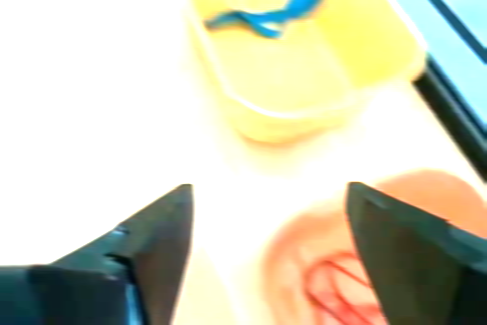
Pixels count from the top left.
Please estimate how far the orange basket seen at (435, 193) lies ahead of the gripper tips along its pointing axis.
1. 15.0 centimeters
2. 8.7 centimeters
2
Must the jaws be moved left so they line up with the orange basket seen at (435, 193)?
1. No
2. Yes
1
